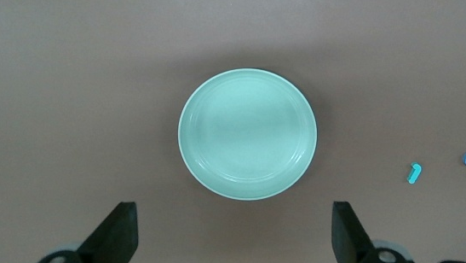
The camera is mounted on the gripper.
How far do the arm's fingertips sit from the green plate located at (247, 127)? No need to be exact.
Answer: 33cm.
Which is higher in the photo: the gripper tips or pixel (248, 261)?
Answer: The gripper tips.
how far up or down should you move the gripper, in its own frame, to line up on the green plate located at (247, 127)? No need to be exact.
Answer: Down by 3cm.
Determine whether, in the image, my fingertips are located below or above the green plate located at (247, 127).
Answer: Below.
